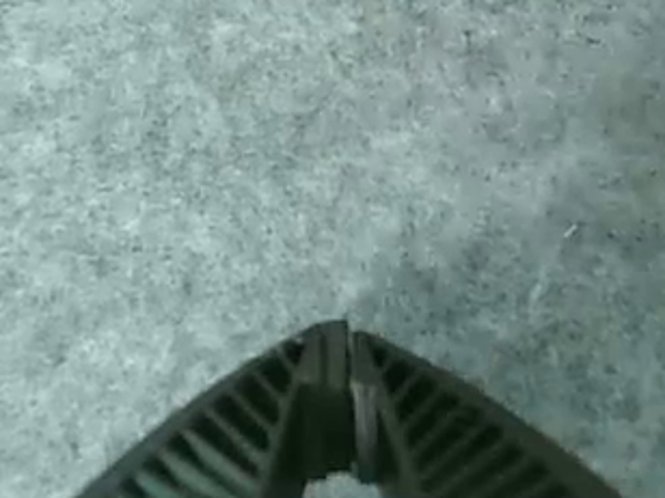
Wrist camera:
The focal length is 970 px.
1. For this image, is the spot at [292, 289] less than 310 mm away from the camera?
yes
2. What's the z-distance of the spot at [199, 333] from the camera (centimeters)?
17.2 cm
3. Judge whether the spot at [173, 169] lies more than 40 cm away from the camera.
no
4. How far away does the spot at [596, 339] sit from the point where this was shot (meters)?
0.163 m
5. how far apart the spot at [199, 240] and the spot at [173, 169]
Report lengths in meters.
0.015 m
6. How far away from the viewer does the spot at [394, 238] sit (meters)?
0.173 m
